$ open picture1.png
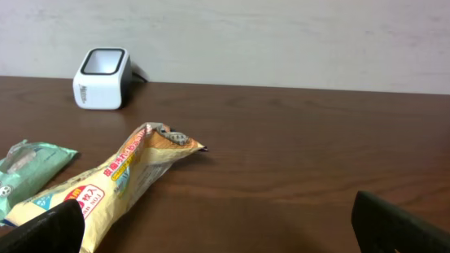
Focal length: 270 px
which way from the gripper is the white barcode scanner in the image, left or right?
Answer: left
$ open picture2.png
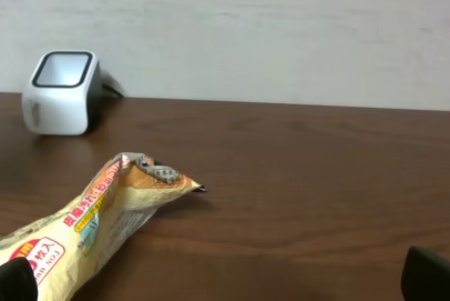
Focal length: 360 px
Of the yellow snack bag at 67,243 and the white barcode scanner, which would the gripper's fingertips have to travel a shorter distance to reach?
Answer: the yellow snack bag
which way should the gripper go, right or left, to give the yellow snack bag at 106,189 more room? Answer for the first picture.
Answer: right
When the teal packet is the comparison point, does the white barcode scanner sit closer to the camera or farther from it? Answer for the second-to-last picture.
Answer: farther
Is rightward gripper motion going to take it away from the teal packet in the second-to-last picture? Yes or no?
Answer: yes
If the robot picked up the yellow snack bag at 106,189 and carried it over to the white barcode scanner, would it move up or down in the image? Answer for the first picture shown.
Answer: up
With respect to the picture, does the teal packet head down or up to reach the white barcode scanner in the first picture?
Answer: up
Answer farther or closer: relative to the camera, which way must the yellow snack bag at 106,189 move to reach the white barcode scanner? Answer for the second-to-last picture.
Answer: farther
